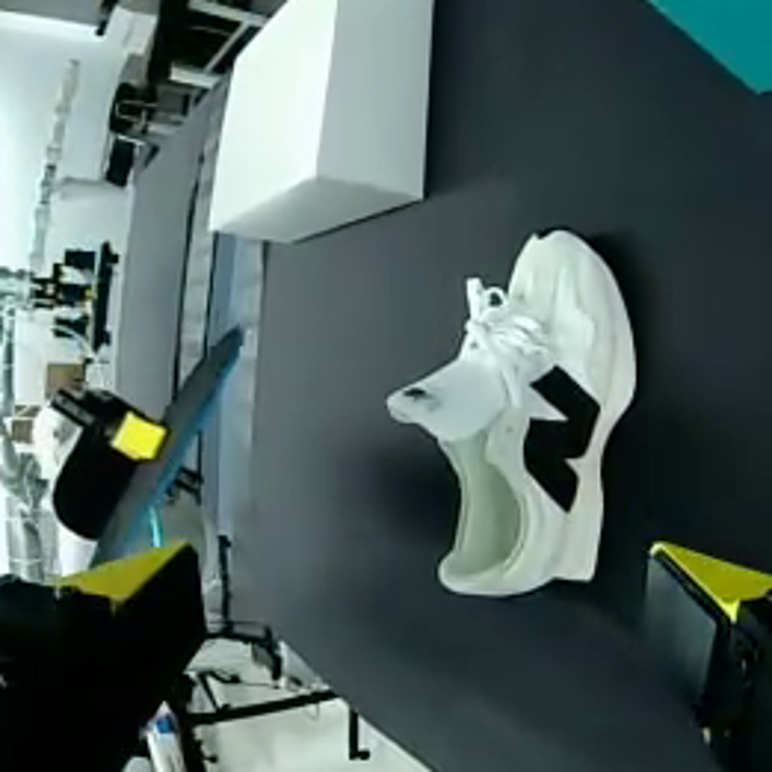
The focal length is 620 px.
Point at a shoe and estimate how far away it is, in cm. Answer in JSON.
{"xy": [522, 406], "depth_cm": 43.6}
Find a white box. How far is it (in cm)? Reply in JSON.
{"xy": [326, 116], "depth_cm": 62.7}
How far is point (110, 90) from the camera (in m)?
4.028
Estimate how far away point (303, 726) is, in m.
2.623
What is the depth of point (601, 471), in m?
0.477
